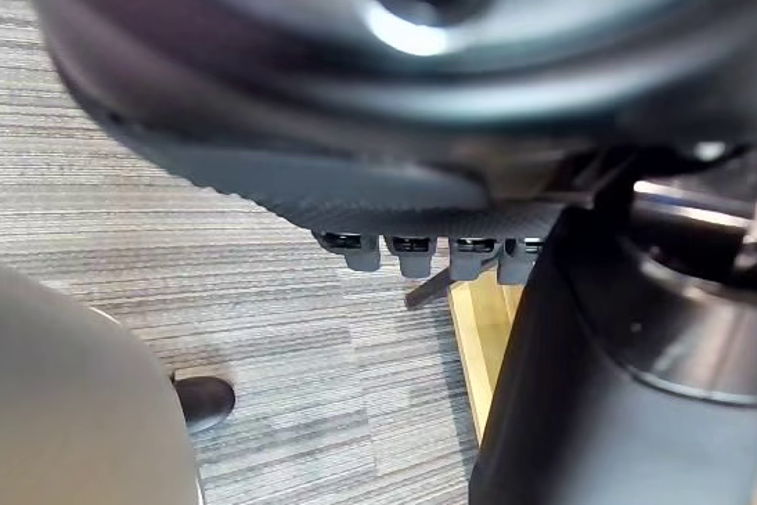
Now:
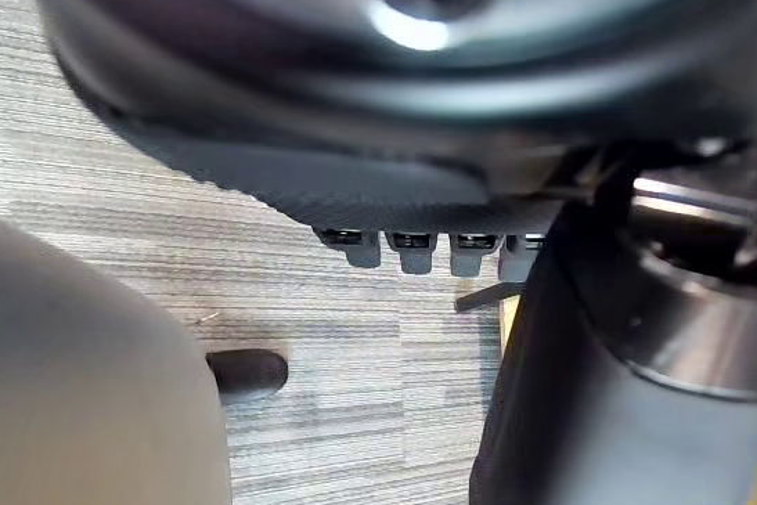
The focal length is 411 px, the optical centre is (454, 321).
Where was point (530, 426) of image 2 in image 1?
on the gripper
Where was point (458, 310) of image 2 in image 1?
[409, 306]
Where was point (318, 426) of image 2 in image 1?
[278, 448]
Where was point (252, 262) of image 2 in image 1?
[178, 287]
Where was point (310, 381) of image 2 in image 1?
[261, 402]
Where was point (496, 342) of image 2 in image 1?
[451, 334]
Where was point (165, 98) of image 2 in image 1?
on the gripper
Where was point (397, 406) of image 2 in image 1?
[360, 413]
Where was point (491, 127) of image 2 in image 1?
on the gripper
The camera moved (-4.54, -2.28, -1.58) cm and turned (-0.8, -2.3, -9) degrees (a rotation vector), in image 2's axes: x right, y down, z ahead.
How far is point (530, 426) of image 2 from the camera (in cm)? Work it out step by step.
In image 1: it moves with the camera, so can't triangulate
Depth ≈ 5.0 cm
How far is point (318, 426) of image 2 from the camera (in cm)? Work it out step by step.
In image 1: (278, 448)
Lens distortion: small
Without the rotation = (278, 448) rotated by (0.8, 2.3, 9) degrees = (281, 413)
Shift in x = 281 − 318 = -37 px
Pixels from centre = 281 − 454 = -173 px
Depth = (focal length × move right − pixels from centre × move ahead) ÷ shift = (411 × (-4.54) − (-173) × (-1.58)) ÷ (-37) = (-1865.94 − 273.34) ÷ (-37) = -2139.28 ÷ (-37) = 57.8 cm
